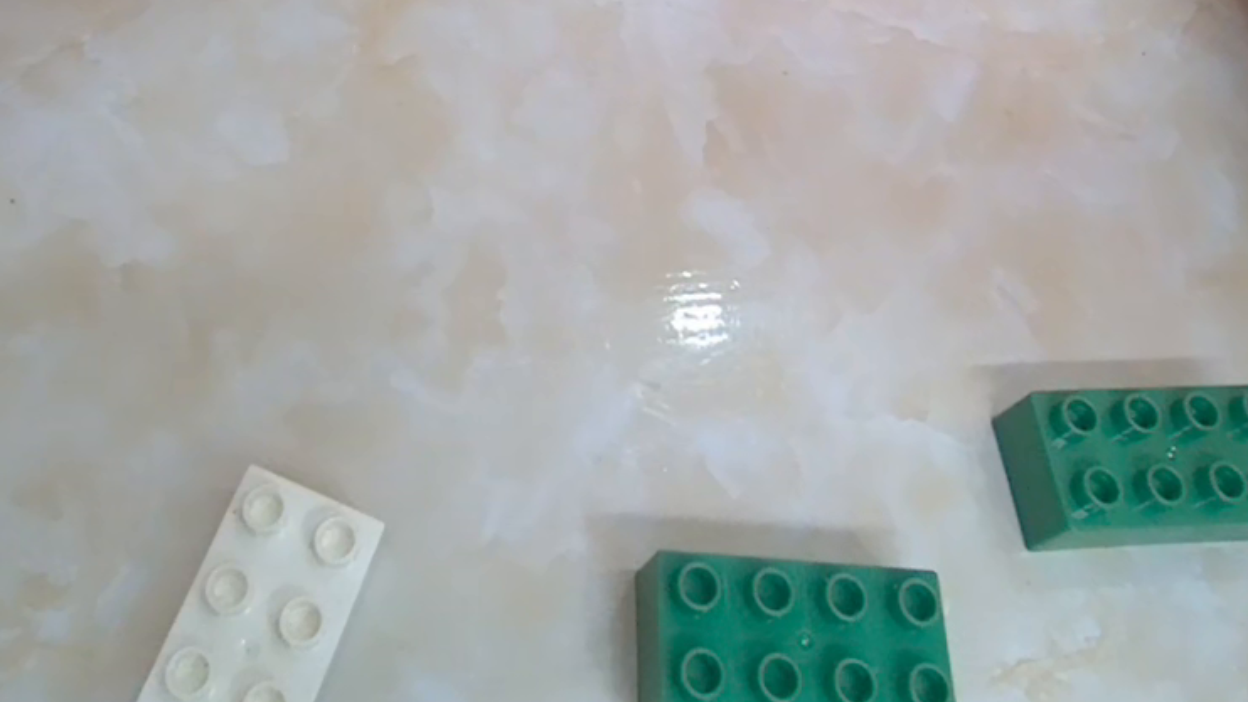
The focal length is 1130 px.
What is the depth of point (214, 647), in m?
0.222
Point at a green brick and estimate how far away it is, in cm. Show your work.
Position in the image: (773, 645)
Edges: (638, 638), (948, 658)
Size in pixels = √((948 - 638)² + (658 - 638)²) = 311 px
Physical size ≈ 6.6 cm
Depth = focal length × physical size / size in pixels = 1130 × 6.6 / 311 = 24.0 cm
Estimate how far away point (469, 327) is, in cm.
28.1
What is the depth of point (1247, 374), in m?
0.304
